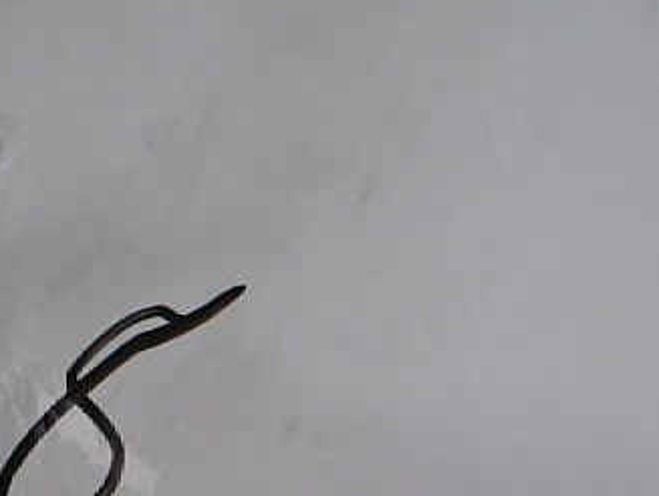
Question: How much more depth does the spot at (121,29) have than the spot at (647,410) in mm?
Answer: 115 mm.

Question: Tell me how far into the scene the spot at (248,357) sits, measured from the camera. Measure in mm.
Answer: 309 mm.

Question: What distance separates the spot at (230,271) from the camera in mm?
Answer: 323 mm.

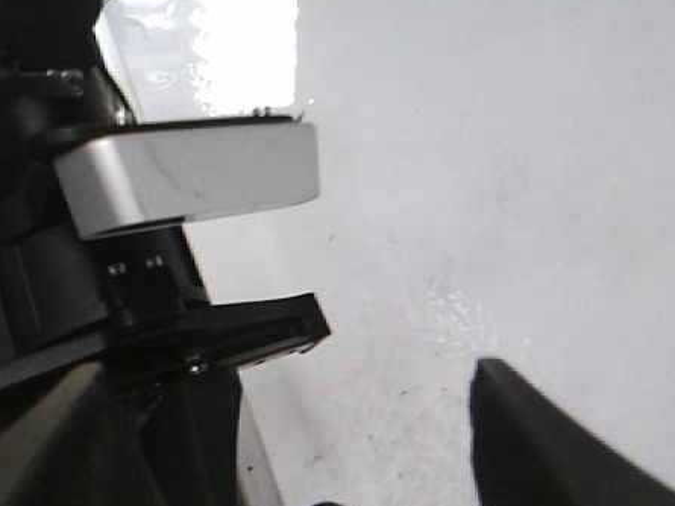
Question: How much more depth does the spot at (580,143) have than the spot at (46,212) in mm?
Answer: 159 mm.

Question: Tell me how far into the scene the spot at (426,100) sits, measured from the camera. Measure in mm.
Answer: 449 mm.

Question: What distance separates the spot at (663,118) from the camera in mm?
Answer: 358 mm.

